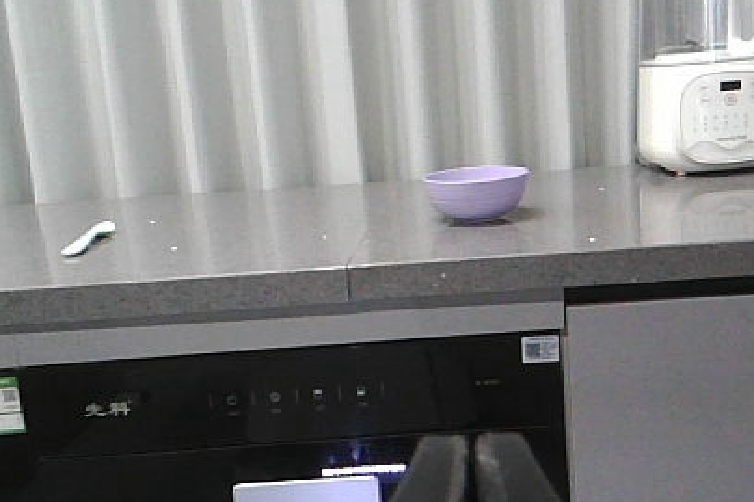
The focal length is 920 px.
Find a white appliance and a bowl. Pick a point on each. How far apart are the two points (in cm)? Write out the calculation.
White appliance: pixel (708, 82), depth ~ 131.8 cm
Bowl: pixel (481, 190), depth ~ 108.8 cm
Difference across the image ~ 36.7 cm
Depth difference = 131.8 - 108.8 = 23.0 cm
Distance = sqrt(difference across the image**2 + depth difference**2) = sqrt(36.7**2 + 23.0**2) = 43.3 cm
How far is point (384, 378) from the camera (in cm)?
99.5
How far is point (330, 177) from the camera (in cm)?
157.5
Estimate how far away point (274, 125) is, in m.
1.55
